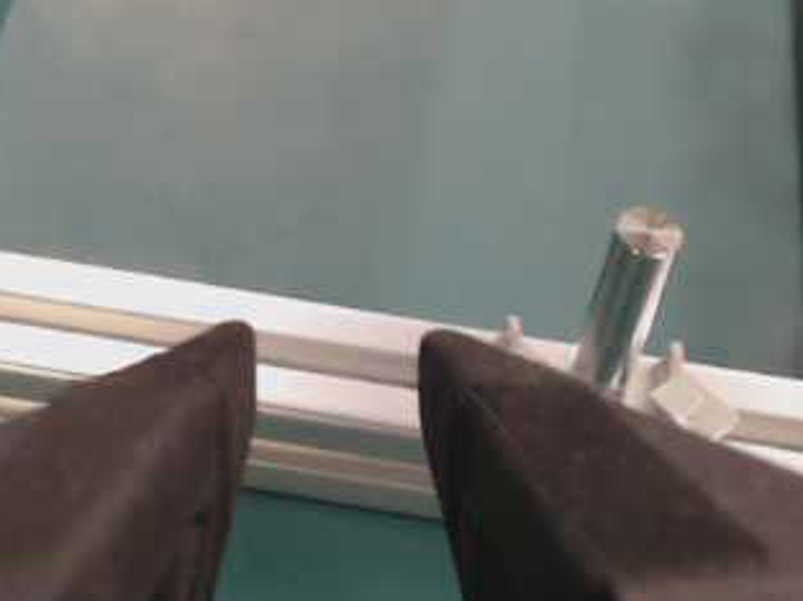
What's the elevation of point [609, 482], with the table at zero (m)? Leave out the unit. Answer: 0.228
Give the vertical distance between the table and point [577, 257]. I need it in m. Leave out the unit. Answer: 0.000
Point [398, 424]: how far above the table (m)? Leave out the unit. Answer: 0.028
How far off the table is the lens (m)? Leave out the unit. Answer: 0.296
